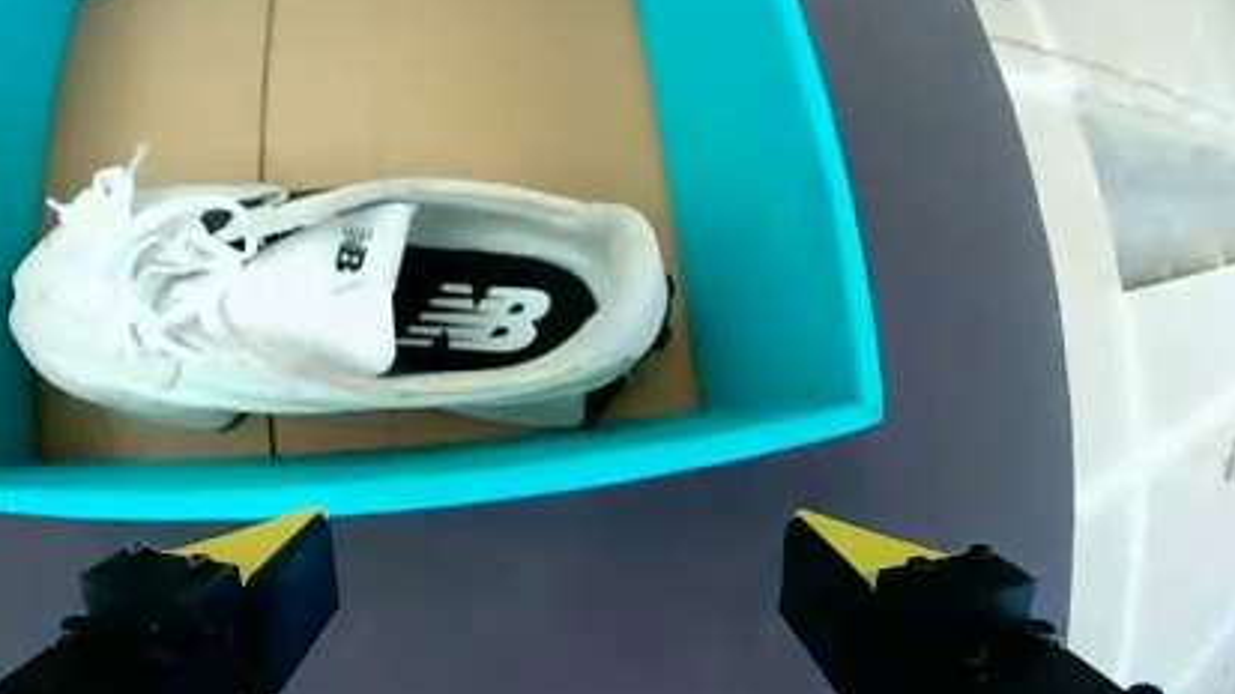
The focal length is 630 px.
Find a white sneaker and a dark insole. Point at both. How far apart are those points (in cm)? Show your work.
White sneaker: at (198, 306), depth ~ 19.0 cm
Dark insole: at (470, 306), depth ~ 25.3 cm
Difference in the image plane ~ 8.7 cm
Depth difference = 25.3 - 19.0 = 6.3 cm
Straight-line distance = sqrt(difference in the image plane**2 + depth difference**2) = sqrt(8.7**2 + 6.3**2) = 10.7 cm
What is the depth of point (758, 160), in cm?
23.1
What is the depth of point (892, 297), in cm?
34.3
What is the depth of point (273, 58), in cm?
29.8
